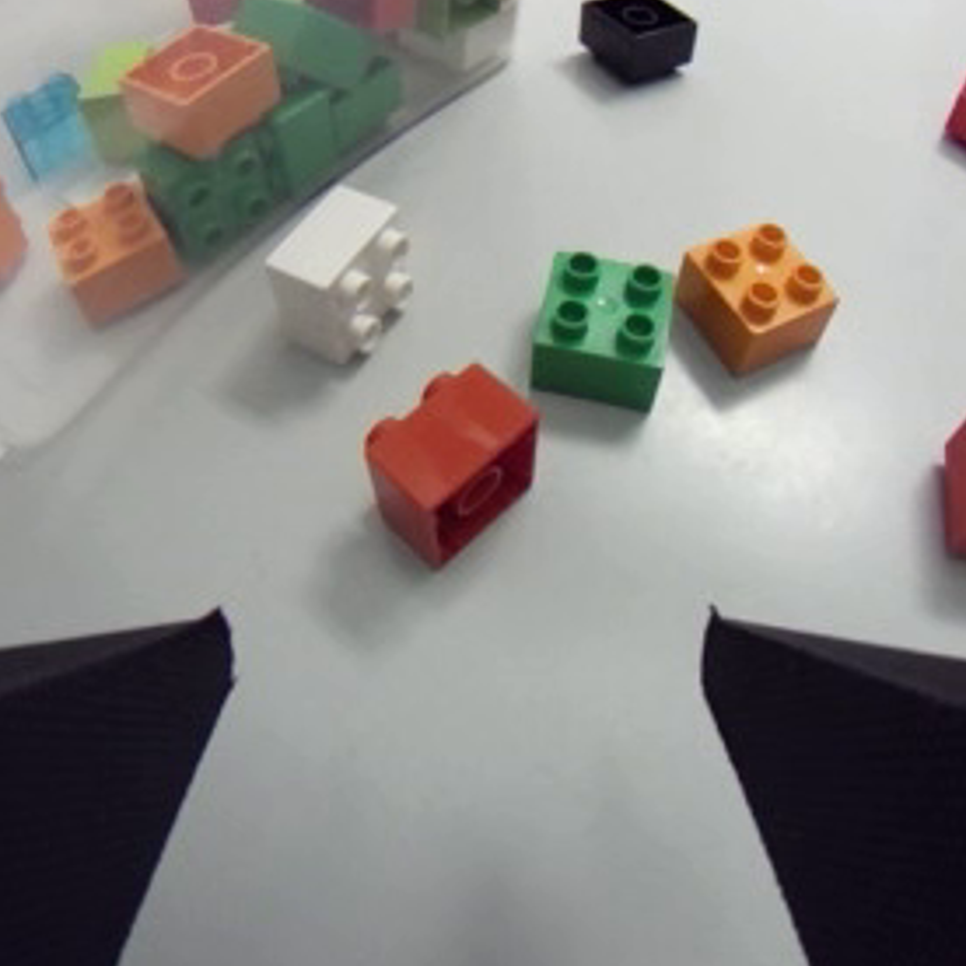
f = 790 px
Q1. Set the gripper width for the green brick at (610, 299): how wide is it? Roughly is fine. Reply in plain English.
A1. That'd be about 3cm.

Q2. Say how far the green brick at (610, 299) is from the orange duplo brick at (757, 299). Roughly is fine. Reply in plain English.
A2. Around 4cm.

